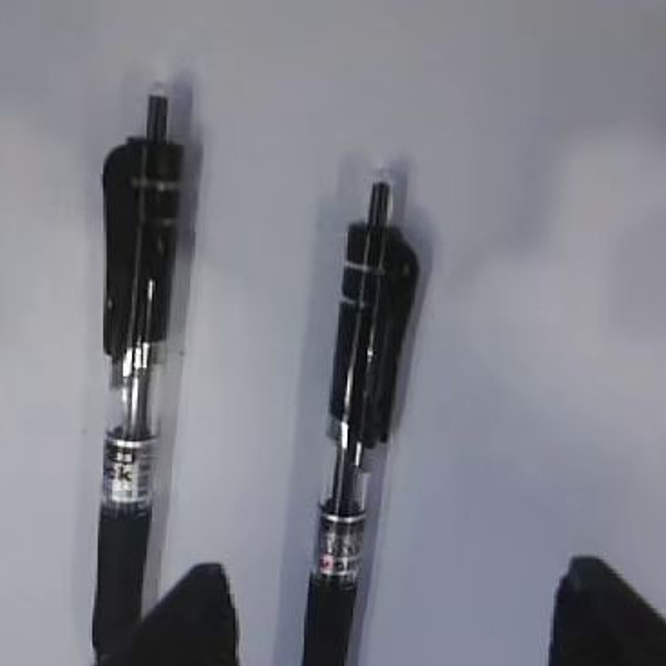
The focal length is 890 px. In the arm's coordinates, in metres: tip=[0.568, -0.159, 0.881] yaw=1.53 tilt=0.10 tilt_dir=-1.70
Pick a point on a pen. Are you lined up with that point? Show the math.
Pen: pixel (379, 290)
Going straight down, the gripper lands at: (417, 356)
Gap right in the picture ≈ -0.009 m
Gap up in the picture ≈ 0.018 m
Picture right, in the arm's axes = (cos(yaw), sin(yaw)) = (cos(1.53), sin(1.53)) = (0.041, 0.999)
Picture up, in the arm's axes = (-sin(yaw), cos(yaw)) = (-0.999, 0.041)
Move = gap right × picture right + gap up × picture up = -0.009 × (0.041, 0.999) + 0.018 × (-0.999, 0.041) = (-0.018, -0.008) m
Target = tip + move = (0.568, -0.159) + (-0.018, -0.008) = (0.550, -0.167) m
Distance to move = √((-0.018)² + (-0.008)²) = 0.01970 m
Lined up (within 0.02 m)? 0.01970 < 0.02, so yes
